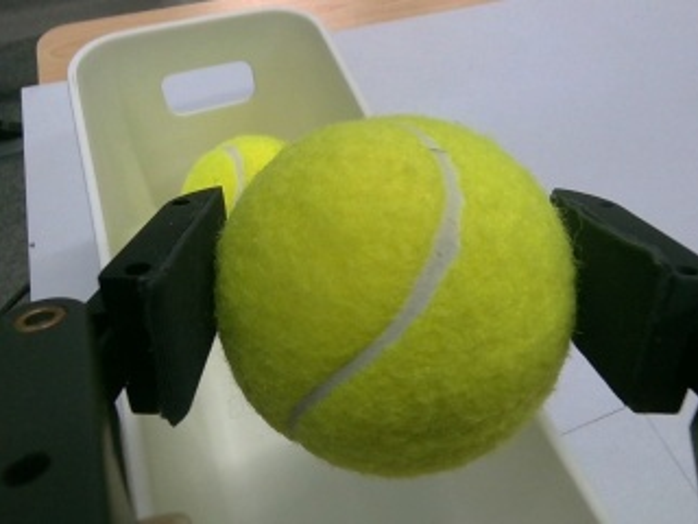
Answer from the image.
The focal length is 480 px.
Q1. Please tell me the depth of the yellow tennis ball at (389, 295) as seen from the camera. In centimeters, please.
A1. About 7.1 centimeters

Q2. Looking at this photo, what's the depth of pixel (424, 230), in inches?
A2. About 2.8 inches

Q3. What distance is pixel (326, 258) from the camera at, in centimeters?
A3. About 7.3 centimeters

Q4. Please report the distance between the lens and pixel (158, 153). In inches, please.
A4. About 9.2 inches

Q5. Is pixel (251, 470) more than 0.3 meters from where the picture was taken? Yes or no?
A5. No

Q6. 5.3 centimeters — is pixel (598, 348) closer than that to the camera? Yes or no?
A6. No

